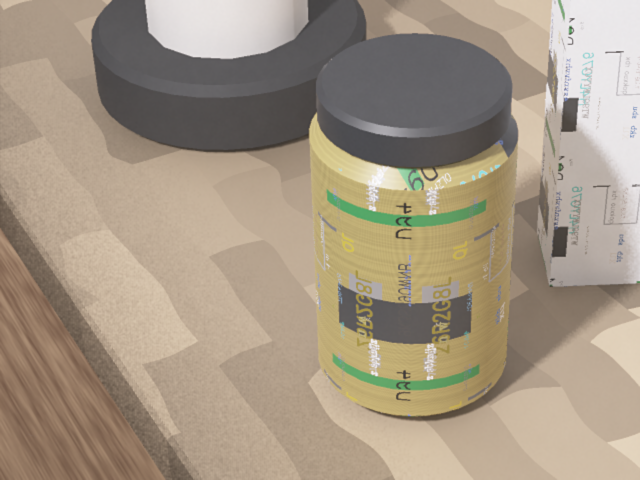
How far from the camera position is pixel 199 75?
2.221ft

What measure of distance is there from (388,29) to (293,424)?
28.8 centimetres

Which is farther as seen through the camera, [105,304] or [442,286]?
[105,304]

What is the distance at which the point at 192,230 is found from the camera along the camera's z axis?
25.37 inches

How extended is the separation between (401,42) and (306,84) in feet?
0.536

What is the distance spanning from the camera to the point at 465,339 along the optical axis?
526mm

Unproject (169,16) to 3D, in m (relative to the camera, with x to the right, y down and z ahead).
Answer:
(-0.067, -0.099, 0.686)

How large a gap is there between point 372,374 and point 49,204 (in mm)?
195

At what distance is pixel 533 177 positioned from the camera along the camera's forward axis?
2.191 feet

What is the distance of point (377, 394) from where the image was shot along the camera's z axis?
0.540 metres

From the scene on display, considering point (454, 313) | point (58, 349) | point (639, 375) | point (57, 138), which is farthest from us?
point (58, 349)

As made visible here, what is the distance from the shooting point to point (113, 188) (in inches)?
26.41

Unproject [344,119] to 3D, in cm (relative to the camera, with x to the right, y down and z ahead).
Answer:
(0.8, -3.8, 48.4)

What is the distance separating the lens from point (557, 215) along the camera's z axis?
585 mm

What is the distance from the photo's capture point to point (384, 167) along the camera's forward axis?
48.7cm

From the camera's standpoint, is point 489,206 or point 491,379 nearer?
point 489,206

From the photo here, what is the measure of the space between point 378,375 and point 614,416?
3.41 inches
